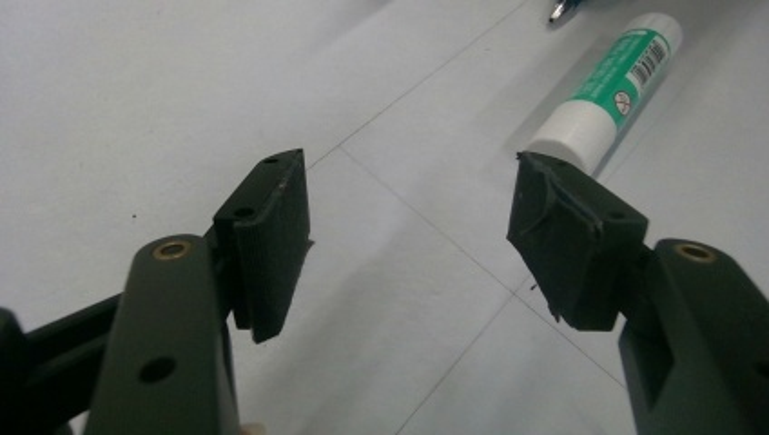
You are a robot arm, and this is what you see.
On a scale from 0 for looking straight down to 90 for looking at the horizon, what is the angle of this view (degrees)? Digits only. 28
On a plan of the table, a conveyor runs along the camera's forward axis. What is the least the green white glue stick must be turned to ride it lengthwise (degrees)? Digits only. 38
